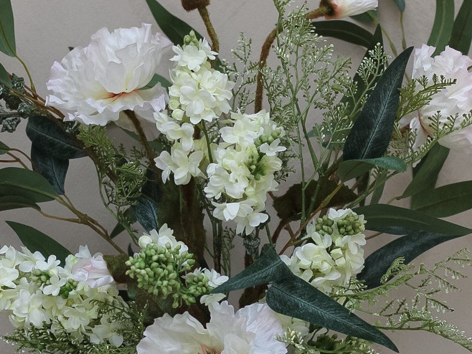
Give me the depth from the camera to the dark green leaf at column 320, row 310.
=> 113.0 centimeters
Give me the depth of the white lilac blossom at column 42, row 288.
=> 119.8 centimeters
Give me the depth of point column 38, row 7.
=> 145.3 centimeters
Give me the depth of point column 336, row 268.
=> 117.7 centimeters
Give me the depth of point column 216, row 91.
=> 115.8 centimeters
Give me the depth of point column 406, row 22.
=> 145.8 centimeters
